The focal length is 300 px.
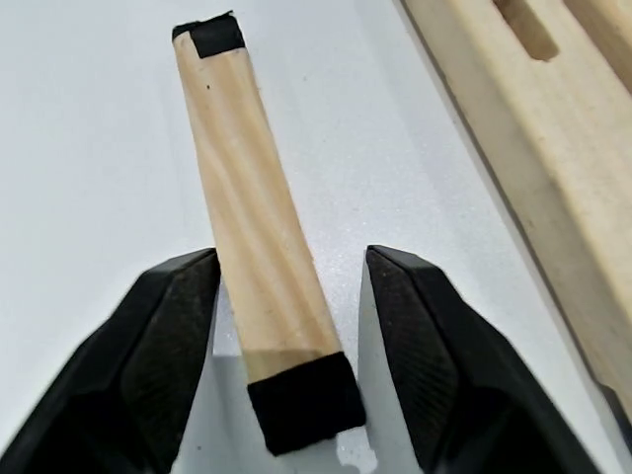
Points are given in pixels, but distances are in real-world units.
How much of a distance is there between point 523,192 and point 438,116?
0.146 ft

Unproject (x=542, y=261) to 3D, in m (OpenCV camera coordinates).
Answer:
(0.076, 0.004, 0.099)

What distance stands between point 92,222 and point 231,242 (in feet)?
0.200

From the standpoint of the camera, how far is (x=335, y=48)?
0.127 meters

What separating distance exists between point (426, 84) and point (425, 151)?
3.1 centimetres

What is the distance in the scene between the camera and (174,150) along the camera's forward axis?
118 millimetres

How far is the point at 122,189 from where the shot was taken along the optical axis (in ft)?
0.377

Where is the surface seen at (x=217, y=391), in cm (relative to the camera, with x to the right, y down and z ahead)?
(-3.1, 4.6, 9.6)

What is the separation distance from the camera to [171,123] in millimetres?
121

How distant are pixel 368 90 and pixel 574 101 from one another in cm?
6.8

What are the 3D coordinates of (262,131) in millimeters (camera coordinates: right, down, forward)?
(-17, -39, 101)

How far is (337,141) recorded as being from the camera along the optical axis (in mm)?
117

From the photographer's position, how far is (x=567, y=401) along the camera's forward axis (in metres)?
0.092

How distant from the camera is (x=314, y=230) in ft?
0.357

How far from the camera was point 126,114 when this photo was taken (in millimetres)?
122

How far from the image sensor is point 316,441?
80 mm

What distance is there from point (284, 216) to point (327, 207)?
0.023 meters

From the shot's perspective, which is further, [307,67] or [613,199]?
[307,67]

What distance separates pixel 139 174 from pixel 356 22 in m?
0.111
